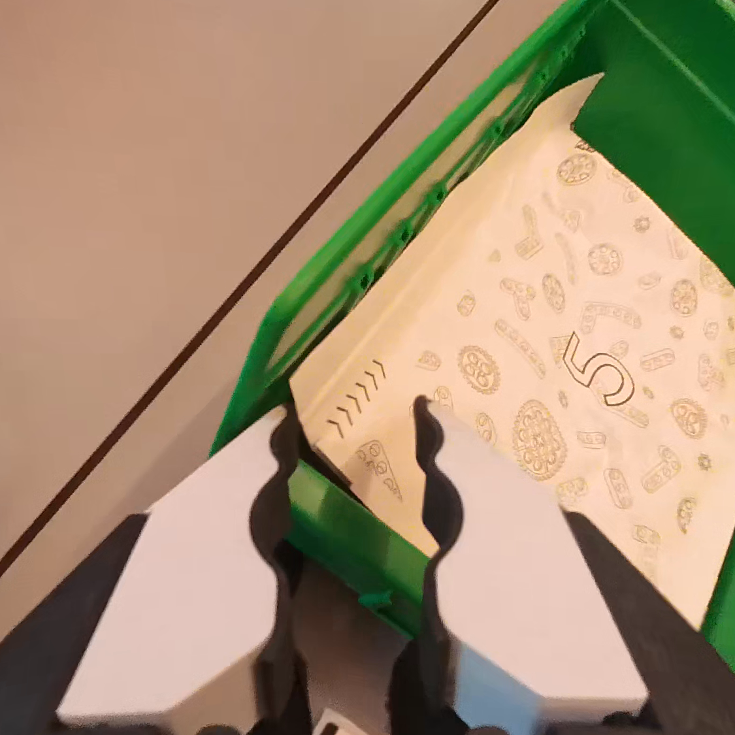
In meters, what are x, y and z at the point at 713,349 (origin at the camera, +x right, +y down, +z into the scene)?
(0.174, -0.005, 0.271)

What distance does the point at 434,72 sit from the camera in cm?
34.6

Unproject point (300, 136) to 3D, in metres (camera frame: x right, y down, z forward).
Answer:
(-0.032, -0.104, 0.273)

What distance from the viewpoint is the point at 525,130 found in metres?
0.263

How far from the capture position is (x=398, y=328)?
19.1 cm

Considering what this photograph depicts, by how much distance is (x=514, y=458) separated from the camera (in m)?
0.199

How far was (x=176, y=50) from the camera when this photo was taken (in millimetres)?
266

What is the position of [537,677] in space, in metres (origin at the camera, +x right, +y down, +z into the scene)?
(0.021, 0.040, 0.061)

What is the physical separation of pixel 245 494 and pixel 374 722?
124 mm

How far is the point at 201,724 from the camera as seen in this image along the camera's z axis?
57mm

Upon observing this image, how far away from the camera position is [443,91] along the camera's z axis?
33.3cm

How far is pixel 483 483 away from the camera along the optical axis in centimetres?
9.9

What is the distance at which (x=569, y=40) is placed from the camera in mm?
243
